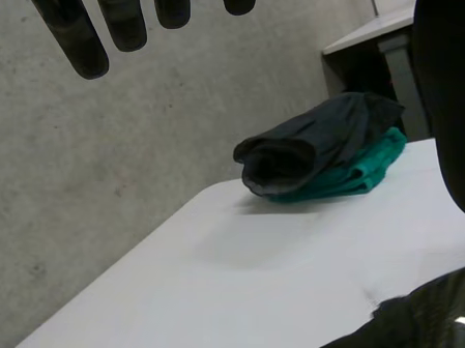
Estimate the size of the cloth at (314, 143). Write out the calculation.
True size ~ 27.3 cm
Endpoints: (243, 178), (397, 104)
Size in the image = sqrt((397 - 243)**2 + (178 - 104)**2) = 171 px
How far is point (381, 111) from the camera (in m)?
0.627
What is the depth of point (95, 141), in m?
0.758
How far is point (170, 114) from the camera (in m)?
0.930
